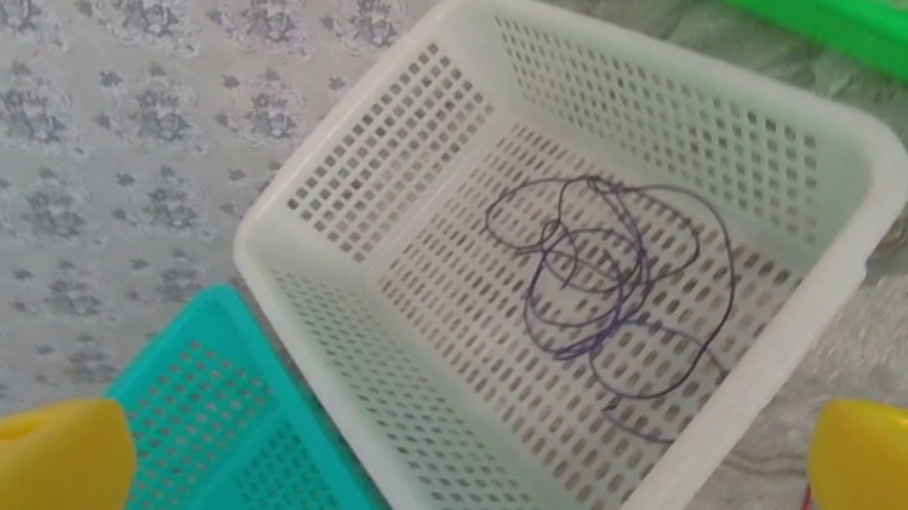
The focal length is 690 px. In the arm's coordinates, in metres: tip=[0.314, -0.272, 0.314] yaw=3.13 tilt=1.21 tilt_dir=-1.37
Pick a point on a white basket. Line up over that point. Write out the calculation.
White basket: pixel (397, 164)
Spot straight below the gripper: below the picture
Offset right in the picture ≈ -0.194 m
Offset up in the picture ≈ 0.319 m
Picture right, in the arm's axes = (cos(yaw), sin(yaw)) = (cos(3.13), sin(3.13)) = (-1.000, 0.012)
Picture up, in the arm's axes = (-sin(yaw), cos(yaw)) = (-0.012, -1.000)
Move = offset right · picture right + offset up · picture up = -0.194 · (-1.000, 0.012) + 0.319 · (-0.012, -1.000) = (0.190, -0.321) m
Goal = tip + move = (0.314, -0.272) + (0.190, -0.321) = (0.504, -0.593) m
Distance to move = √(0.190² + (-0.321)²) = 0.373 m
Lined up to begin with (within 0.02 m)? 0.373 ≥ 0.02, so no
